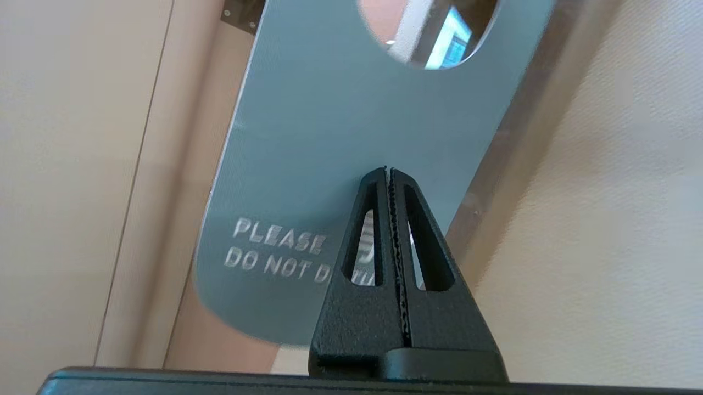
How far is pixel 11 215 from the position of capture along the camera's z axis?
37.8 centimetres

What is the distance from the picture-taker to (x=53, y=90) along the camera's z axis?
34.3 cm

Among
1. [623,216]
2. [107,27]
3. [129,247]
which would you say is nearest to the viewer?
[623,216]

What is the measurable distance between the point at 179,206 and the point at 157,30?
8.72 inches

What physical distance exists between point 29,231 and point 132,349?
0.791ft

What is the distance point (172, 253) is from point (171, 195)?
4.23 inches

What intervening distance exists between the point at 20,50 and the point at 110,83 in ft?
0.22

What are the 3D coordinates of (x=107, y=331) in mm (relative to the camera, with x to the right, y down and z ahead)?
(-339, 181, 481)

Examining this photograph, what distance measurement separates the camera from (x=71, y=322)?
45.0 centimetres

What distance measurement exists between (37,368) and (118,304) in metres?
0.11

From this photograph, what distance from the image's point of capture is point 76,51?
0.33m

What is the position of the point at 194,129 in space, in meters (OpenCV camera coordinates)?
(-0.195, -0.085, 0.430)

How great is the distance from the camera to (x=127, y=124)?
0.39 metres

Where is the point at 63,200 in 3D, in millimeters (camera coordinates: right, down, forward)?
(-332, 1, 400)

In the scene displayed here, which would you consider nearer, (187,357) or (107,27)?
(107,27)

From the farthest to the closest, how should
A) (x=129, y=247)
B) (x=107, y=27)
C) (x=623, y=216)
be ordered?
(x=129, y=247)
(x=107, y=27)
(x=623, y=216)

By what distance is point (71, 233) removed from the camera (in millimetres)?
416

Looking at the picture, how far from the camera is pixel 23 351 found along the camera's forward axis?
1.405 feet

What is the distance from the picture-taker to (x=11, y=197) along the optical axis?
0.37 metres

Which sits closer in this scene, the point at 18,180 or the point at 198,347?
the point at 18,180

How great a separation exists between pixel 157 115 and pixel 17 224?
19.2cm

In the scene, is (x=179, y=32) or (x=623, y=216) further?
(x=179, y=32)

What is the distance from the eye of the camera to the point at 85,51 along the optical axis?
336mm
